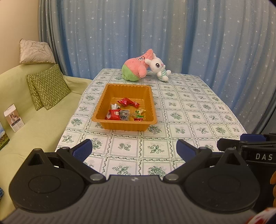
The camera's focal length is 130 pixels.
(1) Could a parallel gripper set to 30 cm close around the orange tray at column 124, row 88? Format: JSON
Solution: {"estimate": true}
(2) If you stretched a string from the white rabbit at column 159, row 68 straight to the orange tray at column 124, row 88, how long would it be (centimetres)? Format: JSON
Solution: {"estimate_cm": 29.5}
